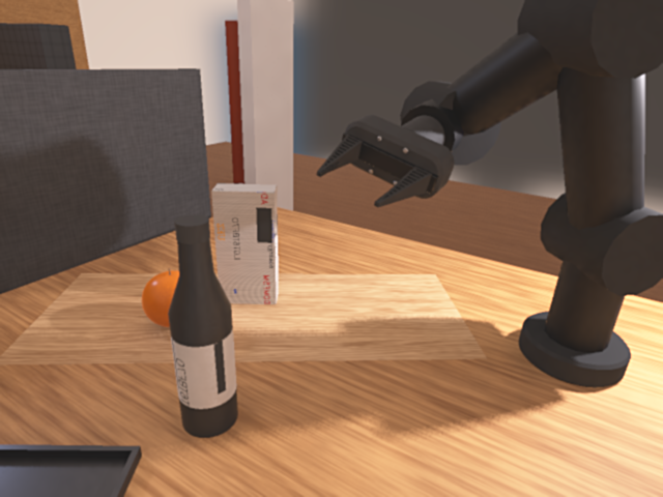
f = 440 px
(1) Find the distance between the box seen at [247, 241] and the bottle seen at [202, 335].
A) 0.269 meters
B) 0.511 meters
Solution: A) 0.269 meters
(2) How much distance lies between pixel [20, 468] and pixel [351, 132], point to point?
A) 0.478 meters
B) 0.987 meters
Solution: A) 0.478 meters
(3) which is nearer, the box seen at [247, 241] or the bottle seen at [202, 335]
A) the box
B) the bottle
Solution: B) the bottle
(4) Is pixel [263, 155] less than 2 meters away from where the picture was taken?
A) Yes
B) No
Solution: B) No
(5) Which is farther from the spot the photo was taken from, pixel [20, 468] or pixel [567, 291]?
A) pixel [20, 468]
B) pixel [567, 291]
Solution: B) pixel [567, 291]
(6) Between pixel [566, 23] and pixel [263, 155], how far is it?
A) 1.488 meters
B) 2.439 meters
Solution: B) 2.439 meters
(7) Pick the farther one: pixel [566, 23] or pixel [351, 132].
A) pixel [566, 23]
B) pixel [351, 132]
Solution: B) pixel [351, 132]
(8) Where along the depth axis is pixel [589, 231], counting from the camera?
A) 1.215 meters
B) 0.786 meters
C) 1.878 meters
D) 0.508 meters
Solution: D) 0.508 meters
